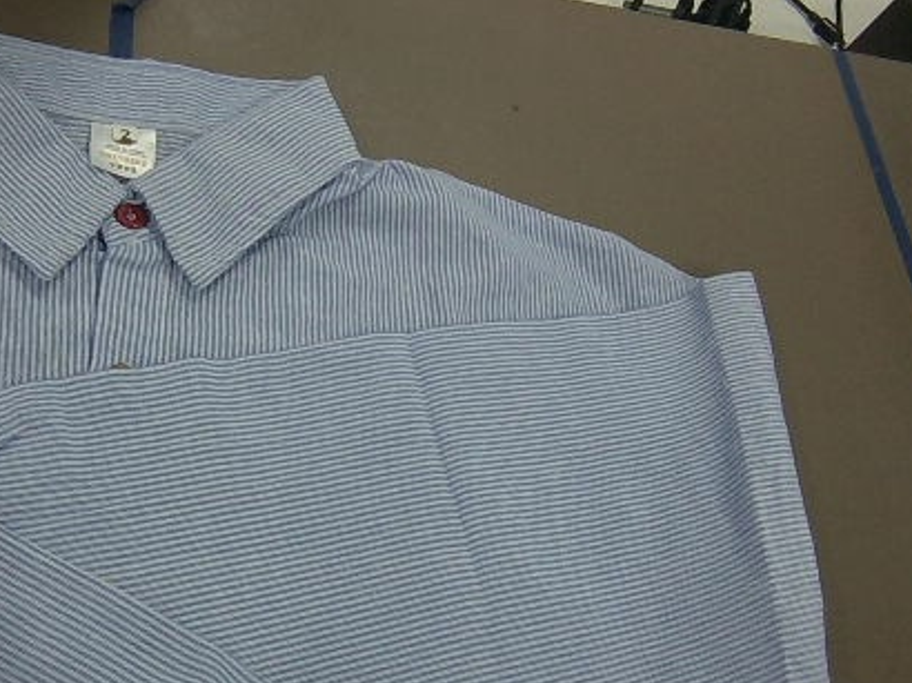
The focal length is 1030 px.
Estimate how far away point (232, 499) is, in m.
0.363
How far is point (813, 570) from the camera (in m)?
0.397
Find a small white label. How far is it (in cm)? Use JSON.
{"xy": [119, 143], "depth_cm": 41.5}
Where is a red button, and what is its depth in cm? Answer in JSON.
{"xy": [132, 214], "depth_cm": 40.2}
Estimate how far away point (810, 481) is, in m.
0.444
